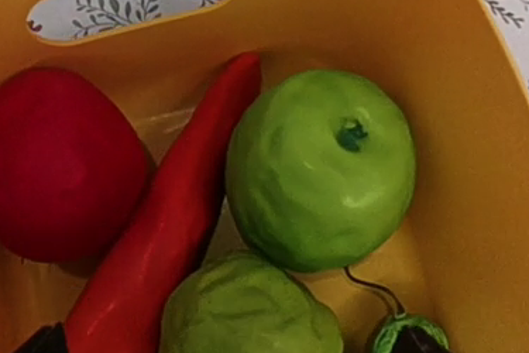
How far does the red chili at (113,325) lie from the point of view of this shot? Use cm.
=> 16.9 cm
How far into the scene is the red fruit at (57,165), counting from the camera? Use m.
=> 0.154 m
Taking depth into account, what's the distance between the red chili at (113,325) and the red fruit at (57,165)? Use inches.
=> 2.6 in
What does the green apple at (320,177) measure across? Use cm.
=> 6.9 cm
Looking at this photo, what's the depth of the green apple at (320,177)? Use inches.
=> 6.1 in
